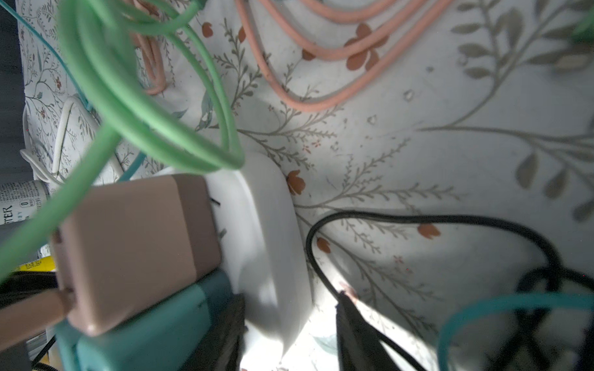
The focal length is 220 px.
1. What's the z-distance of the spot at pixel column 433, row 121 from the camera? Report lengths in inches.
I'd estimate 3.0 inches.
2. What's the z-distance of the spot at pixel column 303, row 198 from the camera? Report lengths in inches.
I'd estimate 4.3 inches.
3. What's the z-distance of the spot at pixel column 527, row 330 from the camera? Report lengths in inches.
I'd estimate 2.8 inches.
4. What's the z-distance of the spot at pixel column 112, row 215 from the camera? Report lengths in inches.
I'd estimate 2.7 inches.
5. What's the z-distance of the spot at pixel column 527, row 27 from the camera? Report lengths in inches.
I'd estimate 2.5 inches.
